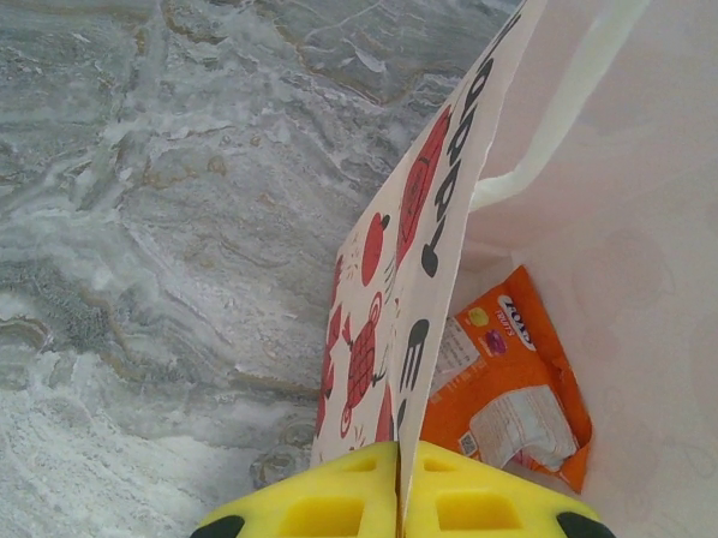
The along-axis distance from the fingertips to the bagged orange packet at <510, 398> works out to 0.143 m.
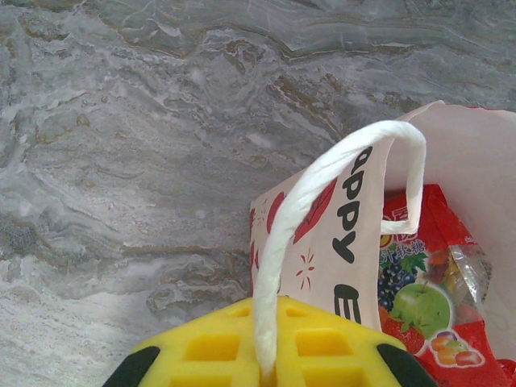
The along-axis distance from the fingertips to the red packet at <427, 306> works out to 0.089 m.
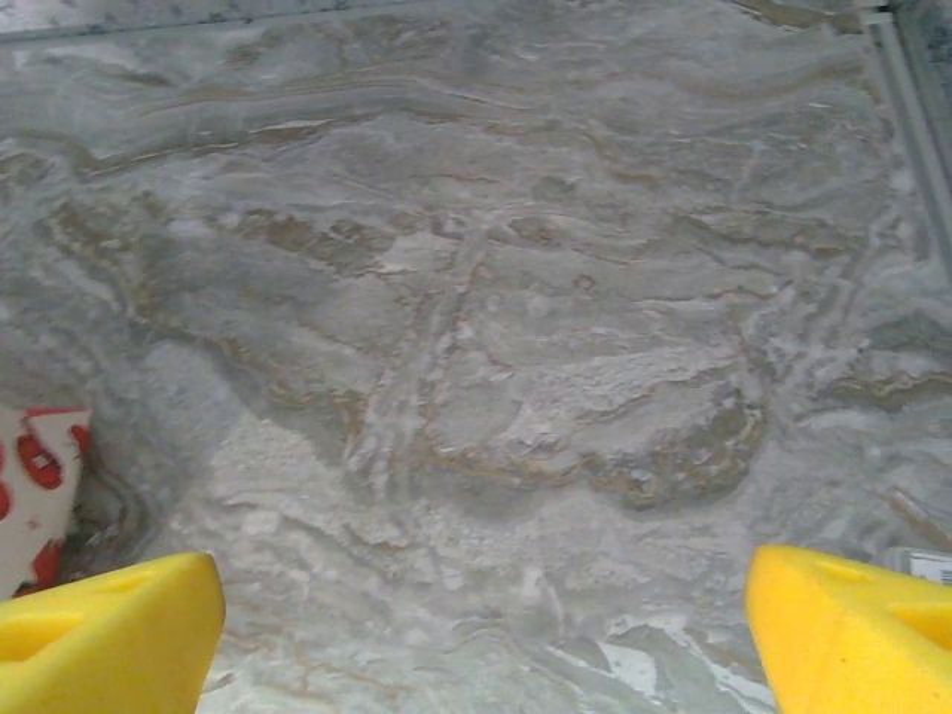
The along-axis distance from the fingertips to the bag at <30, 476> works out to 0.181 m.
